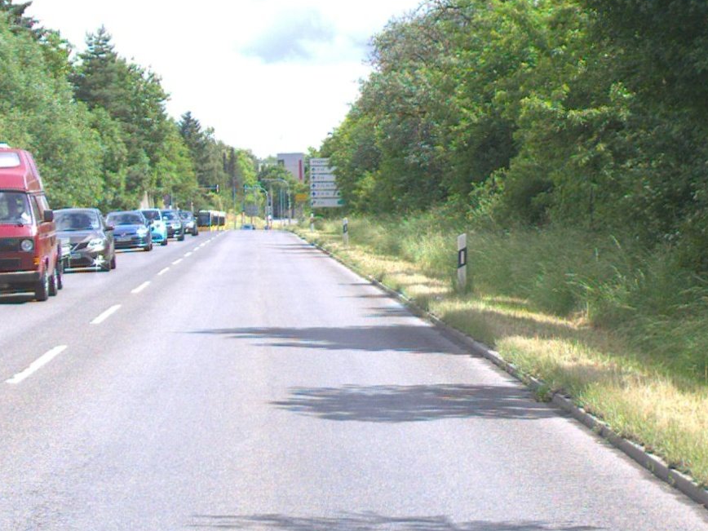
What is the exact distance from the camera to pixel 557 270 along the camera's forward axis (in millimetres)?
44851

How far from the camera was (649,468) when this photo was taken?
53.8ft

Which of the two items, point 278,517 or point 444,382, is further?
point 444,382

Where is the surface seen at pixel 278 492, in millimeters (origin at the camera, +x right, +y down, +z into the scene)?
(-398, 1183, 14666)

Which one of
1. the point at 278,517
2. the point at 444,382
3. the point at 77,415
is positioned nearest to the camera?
the point at 278,517

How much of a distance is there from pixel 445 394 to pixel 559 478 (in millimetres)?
6758

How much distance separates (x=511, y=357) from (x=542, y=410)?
6.55 metres

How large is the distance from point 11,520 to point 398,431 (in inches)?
226

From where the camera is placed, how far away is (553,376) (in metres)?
23.6

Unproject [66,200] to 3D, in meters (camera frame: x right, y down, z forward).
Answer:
(-4.71, -1.05, 45.59)

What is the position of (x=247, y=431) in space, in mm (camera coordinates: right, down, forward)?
(-699, 1086, 18399)

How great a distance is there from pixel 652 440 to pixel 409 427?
7.57ft

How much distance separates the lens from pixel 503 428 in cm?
1915

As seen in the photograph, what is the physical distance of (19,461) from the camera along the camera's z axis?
637 inches

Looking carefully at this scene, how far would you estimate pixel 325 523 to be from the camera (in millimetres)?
13371

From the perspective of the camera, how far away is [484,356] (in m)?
27.9

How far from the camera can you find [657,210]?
46292 millimetres

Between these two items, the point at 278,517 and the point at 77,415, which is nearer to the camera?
the point at 278,517

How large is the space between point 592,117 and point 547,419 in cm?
2449

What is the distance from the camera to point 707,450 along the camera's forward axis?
15463 millimetres

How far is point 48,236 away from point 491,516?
31564 mm

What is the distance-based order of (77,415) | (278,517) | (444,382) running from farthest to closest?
(444,382)
(77,415)
(278,517)
